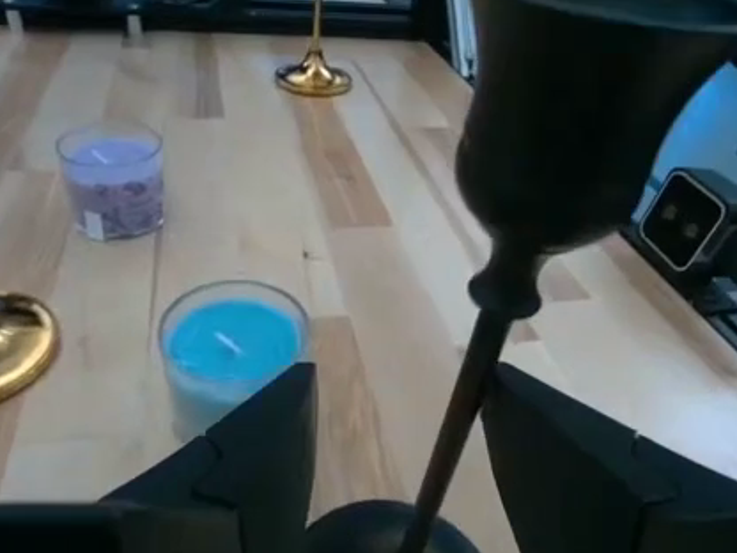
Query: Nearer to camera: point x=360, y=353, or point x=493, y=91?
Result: Point x=493, y=91.
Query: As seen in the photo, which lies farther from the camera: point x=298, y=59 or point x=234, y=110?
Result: Point x=298, y=59.
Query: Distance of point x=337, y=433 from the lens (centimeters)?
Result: 22.5 centimeters.
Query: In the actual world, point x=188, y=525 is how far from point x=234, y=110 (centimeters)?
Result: 44.8 centimeters.
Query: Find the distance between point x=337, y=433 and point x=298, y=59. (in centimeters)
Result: 44.6 centimeters.
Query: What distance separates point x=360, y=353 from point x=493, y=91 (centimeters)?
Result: 20.0 centimeters.
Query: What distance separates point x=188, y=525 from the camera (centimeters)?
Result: 4.4 centimeters.
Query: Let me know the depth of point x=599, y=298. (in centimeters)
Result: 31.7 centimeters.
